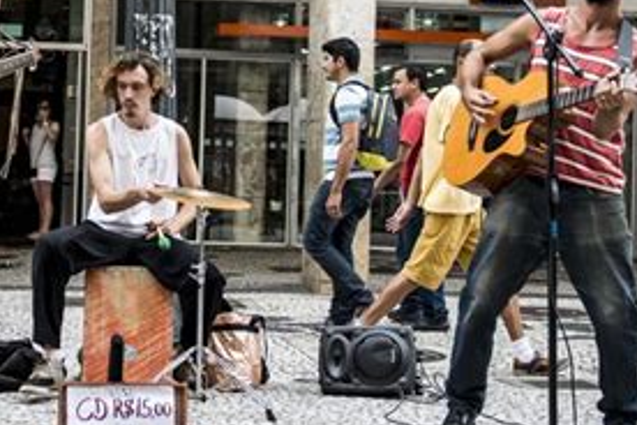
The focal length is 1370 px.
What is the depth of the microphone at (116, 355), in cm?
585.9
